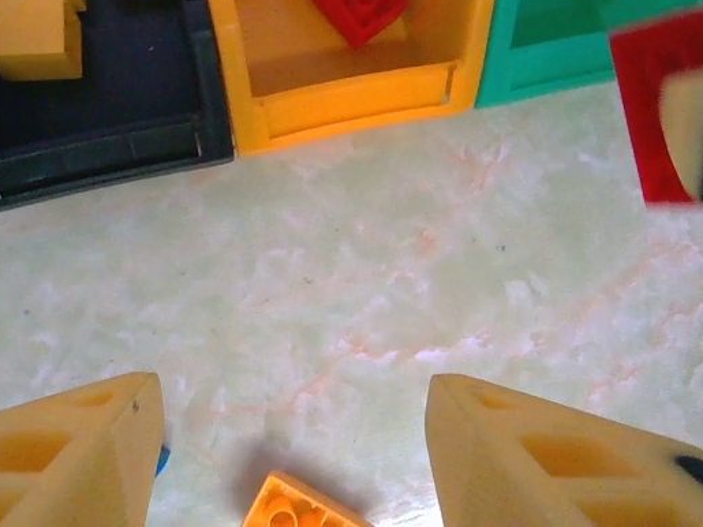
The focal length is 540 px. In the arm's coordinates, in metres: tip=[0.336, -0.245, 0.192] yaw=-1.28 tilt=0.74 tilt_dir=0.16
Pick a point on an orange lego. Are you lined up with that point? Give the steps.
Orange lego: at (296, 508)
Going straight down, the gripper lands at: (251, 336)
Error right in the picture ≈ 0.022 m
Error up in the picture ≈ -0.074 m
Picture right, in the arm's axes = (cos(yaw), sin(yaw)) = (cos(-1.28), sin(-1.28)) = (0.287, -0.958)
Picture up, in the arm's axes = (-sin(yaw), cos(yaw)) = (0.958, 0.287)
Move = error right × picture right + error up × picture up = 0.022 × (0.287, -0.958) + (-0.074) × (0.958, 0.287) = (-0.065, -0.042) m
Target = tip + move = (0.336, -0.245) + (-0.065, -0.042) = (0.271, -0.287) m
Length of the move = √((-0.065)² + (-0.042)²) = 0.077 m
Lined up (within 0.02 m)? 0.077 ≥ 0.02, so no
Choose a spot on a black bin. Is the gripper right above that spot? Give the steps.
Black bin: at (96, 150)
Going straight down, the gripper lands at: (251, 336)
Error right in the picture ≈ -0.072 m
Error up in the picture ≈ 0.078 m
Picture right, in the arm's axes = (cos(yaw), sin(yaw)) = (cos(-1.28), sin(-1.28)) = (0.287, -0.958)
Picture up, in the arm's axes = (-sin(yaw), cos(yaw)) = (0.958, 0.287)
Move = error right × picture right + error up × picture up = -0.072 × (0.287, -0.958) + 0.078 × (0.958, 0.287) = (0.054, 0.091) m
Target = tip + move = (0.336, -0.245) + (0.054, 0.091) = (0.390, -0.154) m
Length of the move = √(0.054² + 0.091²) = 0.106 m
Lined up (within 0.02 m)? 0.106 ≥ 0.02, so no
